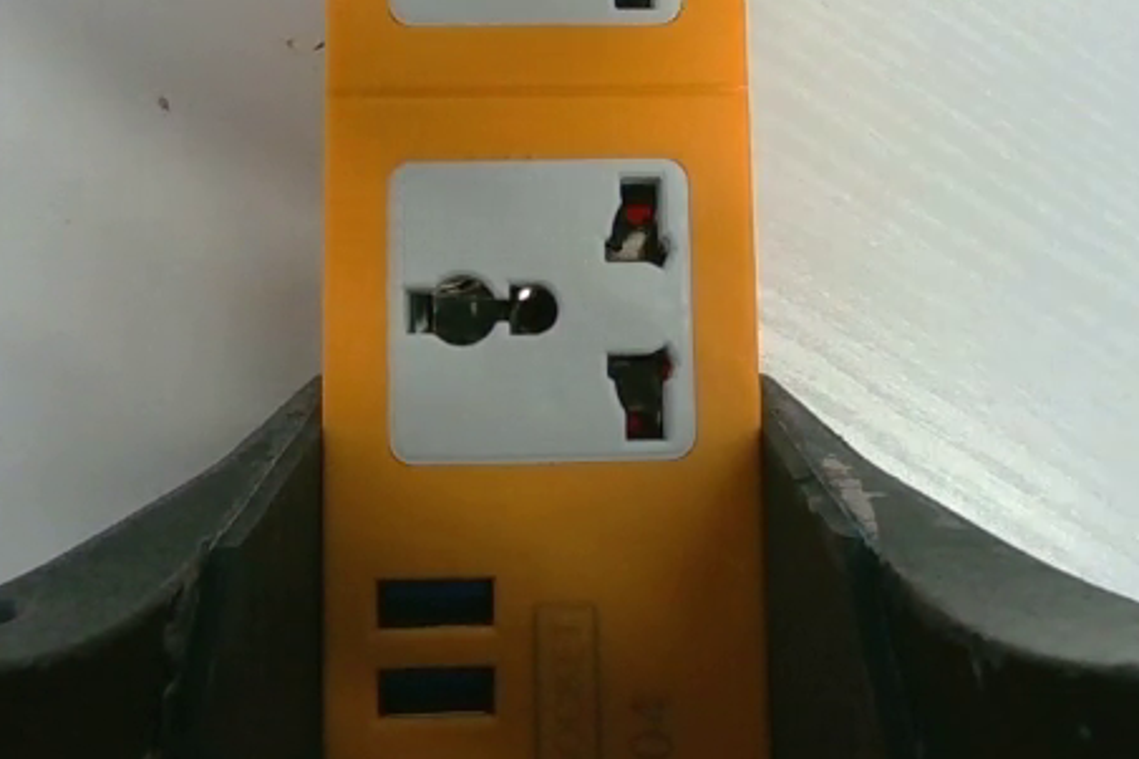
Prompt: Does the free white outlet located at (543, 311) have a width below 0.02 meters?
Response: No.

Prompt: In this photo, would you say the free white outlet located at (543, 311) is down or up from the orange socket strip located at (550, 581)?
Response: Up.

